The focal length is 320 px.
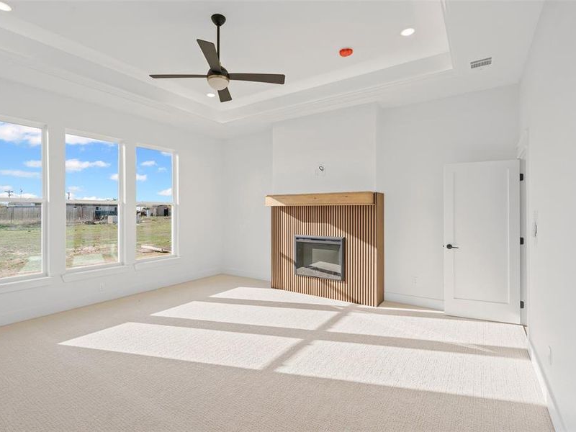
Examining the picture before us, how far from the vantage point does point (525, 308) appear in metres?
3.84

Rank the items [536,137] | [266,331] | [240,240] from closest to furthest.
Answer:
[536,137] < [266,331] < [240,240]

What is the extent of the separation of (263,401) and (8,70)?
13.9 ft

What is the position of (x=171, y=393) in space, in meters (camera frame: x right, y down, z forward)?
(-0.86, 1.31, 2.35)

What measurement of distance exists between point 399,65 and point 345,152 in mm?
1333

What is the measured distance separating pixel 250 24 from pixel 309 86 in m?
1.78

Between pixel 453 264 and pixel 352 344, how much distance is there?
73.3 inches

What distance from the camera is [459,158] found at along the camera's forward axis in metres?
4.33

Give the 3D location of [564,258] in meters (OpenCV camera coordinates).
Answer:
(1.58, 0.25, 1.91)

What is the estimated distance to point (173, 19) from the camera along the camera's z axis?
10.0 ft

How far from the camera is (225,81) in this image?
312cm

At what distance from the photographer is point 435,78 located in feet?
12.7

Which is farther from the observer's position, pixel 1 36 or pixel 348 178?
pixel 348 178

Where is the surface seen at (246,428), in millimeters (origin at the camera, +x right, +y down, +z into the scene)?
(-260, 1322, 1995)

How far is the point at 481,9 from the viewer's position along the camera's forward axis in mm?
2586

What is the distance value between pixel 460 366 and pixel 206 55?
3.46 m

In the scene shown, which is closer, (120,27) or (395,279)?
(120,27)

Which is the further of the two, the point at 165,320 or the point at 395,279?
the point at 395,279

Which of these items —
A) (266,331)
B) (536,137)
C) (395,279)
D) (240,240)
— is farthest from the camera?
(240,240)

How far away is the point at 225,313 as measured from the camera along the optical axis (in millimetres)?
4164

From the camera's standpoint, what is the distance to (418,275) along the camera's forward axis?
4.62 metres

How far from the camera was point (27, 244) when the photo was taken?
3982mm

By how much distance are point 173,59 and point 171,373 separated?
3461mm
